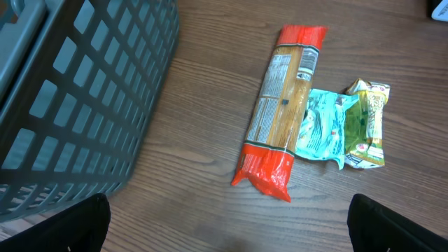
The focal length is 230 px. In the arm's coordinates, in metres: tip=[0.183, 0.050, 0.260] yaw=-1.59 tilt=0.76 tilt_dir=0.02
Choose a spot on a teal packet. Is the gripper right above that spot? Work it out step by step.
Teal packet: at (319, 145)
Going straight down, the gripper lands at: (230, 200)
Offset right in the image ≈ 0.132 m
Offset up in the image ≈ 0.079 m
Image right, in the arm's axes = (cos(yaw), sin(yaw)) = (cos(-1.59), sin(-1.59)) = (-0.019, -1.000)
Image up, in the arm's axes = (-sin(yaw), cos(yaw)) = (1.000, -0.019)
Move = offset right × image right + offset up × image up = 0.132 × (-0.019, -1.000) + 0.079 × (1.000, -0.019) = (0.076, -0.134) m
Target = tip + move = (0.183, 0.050) + (0.076, -0.134) = (0.259, -0.084) m
Distance to move = √(0.076² + (-0.134)²) = 0.154 m
Lined up (within 0.02 m)? 0.154 ≥ 0.02, so no
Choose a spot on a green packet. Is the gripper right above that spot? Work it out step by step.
Green packet: at (365, 154)
Going straight down, the gripper lands at: (230, 200)
Offset right in the image ≈ 0.187 m
Offset up in the image ≈ 0.063 m
Image right, in the arm's axes = (cos(yaw), sin(yaw)) = (cos(-1.59), sin(-1.59)) = (-0.019, -1.000)
Image up, in the arm's axes = (-sin(yaw), cos(yaw)) = (1.000, -0.019)
Move = offset right × image right + offset up × image up = 0.187 × (-0.019, -1.000) + 0.063 × (1.000, -0.019) = (0.059, -0.188) m
Target = tip + move = (0.183, 0.050) + (0.059, -0.188) = (0.242, -0.138) m
Distance to move = √(0.059² + (-0.188)²) = 0.197 m
Lined up (within 0.02 m)? 0.197 ≥ 0.02, so no
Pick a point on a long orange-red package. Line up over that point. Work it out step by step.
Long orange-red package: at (267, 157)
Going straight down, the gripper lands at: (230, 200)
Offset right in the image ≈ 0.052 m
Offset up in the image ≈ 0.061 m
Image right, in the arm's axes = (cos(yaw), sin(yaw)) = (cos(-1.59), sin(-1.59)) = (-0.019, -1.000)
Image up, in the arm's axes = (-sin(yaw), cos(yaw)) = (1.000, -0.019)
Move = offset right × image right + offset up × image up = 0.052 × (-0.019, -1.000) + 0.061 × (1.000, -0.019) = (0.060, -0.053) m
Target = tip + move = (0.183, 0.050) + (0.060, -0.053) = (0.243, -0.003) m
Distance to move = √(0.060² + (-0.053)²) = 0.080 m
Lined up before the move (within 0.02 m)? 0.080 ≥ 0.02, so no
